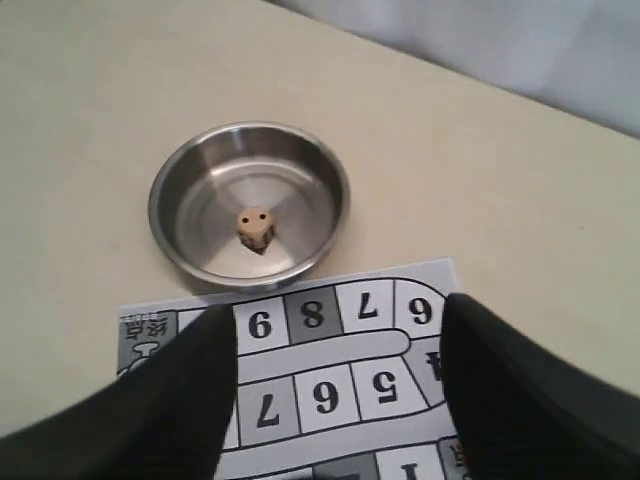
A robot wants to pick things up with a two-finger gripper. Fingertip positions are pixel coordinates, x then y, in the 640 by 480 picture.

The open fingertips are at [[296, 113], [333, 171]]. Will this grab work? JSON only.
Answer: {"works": false, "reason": "finger_hits_object"}

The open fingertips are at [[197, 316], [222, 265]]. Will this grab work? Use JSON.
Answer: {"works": true}

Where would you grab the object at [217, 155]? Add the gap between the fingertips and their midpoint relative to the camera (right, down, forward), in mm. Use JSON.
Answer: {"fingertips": [[145, 240], [223, 225]], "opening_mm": 71, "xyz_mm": [-124, 12, 456]}

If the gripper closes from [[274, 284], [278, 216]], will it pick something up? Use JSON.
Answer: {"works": false, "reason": "slips"}

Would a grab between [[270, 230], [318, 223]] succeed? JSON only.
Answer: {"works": false, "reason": "finger_hits_object"}

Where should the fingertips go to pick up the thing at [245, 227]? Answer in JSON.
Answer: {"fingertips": [[228, 241], [286, 229]]}

